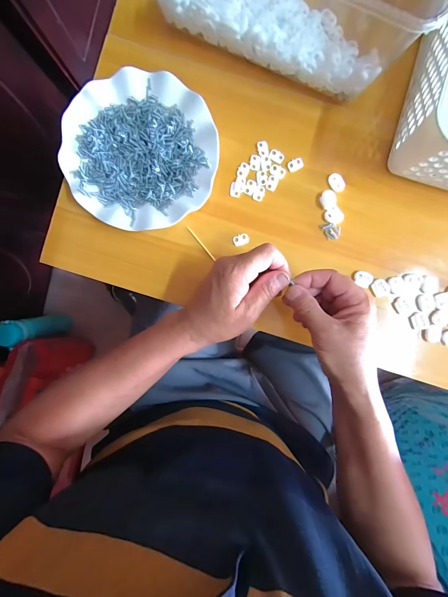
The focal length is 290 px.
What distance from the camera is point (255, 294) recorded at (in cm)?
29.3

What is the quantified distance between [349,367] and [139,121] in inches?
14.34

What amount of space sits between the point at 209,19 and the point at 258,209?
0.20 metres

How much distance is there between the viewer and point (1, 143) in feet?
1.90

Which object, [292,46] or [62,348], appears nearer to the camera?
[292,46]

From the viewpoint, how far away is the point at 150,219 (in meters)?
0.35

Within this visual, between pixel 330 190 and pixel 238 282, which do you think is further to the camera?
pixel 330 190

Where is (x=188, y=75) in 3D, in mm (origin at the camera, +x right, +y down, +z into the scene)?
(-46, -291, 377)

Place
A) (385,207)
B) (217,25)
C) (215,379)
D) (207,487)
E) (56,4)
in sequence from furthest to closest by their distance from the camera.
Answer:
(56,4)
(215,379)
(385,207)
(217,25)
(207,487)

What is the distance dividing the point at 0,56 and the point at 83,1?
24.8 cm

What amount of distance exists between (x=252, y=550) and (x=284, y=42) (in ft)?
1.60

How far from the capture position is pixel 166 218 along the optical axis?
352 millimetres

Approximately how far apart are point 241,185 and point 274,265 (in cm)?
13.2

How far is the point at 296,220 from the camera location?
0.37 meters

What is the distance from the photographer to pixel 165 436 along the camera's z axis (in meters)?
0.34

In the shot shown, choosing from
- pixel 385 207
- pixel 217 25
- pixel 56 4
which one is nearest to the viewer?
pixel 217 25

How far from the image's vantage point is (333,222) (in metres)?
0.36

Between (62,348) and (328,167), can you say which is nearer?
(328,167)

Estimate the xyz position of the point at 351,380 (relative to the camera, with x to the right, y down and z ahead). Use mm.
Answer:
(122, 79, 277)

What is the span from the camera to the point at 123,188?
1.154 ft

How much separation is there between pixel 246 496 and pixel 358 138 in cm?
42.5

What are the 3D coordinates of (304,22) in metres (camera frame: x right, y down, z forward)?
(0.093, -0.319, 0.334)

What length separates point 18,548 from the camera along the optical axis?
0.19 metres
